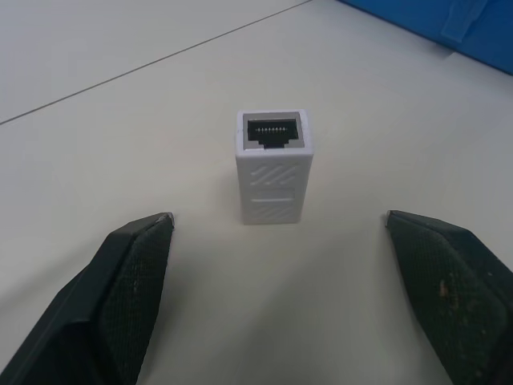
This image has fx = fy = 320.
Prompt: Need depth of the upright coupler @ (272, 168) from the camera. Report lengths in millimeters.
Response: Roughly 90 mm

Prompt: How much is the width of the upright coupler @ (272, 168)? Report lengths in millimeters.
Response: Roughly 21 mm

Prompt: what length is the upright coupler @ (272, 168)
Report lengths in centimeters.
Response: Roughly 3.8 cm

